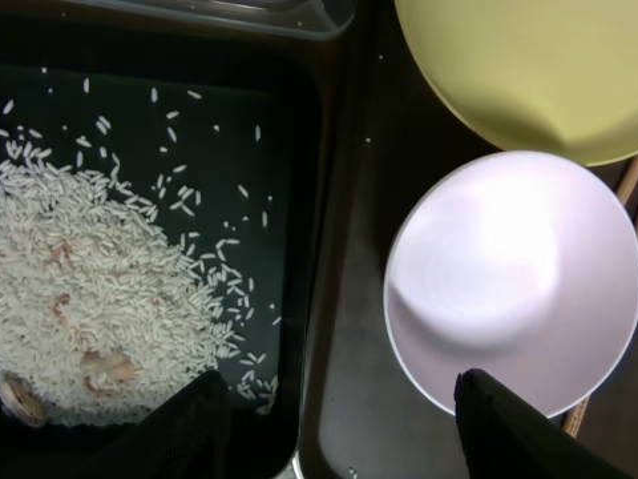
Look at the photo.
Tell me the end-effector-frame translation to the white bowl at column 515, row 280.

Right: 9.5 cm, down: 4.8 cm, forward: 12.8 cm.

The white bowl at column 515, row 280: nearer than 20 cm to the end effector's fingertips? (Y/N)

Y.

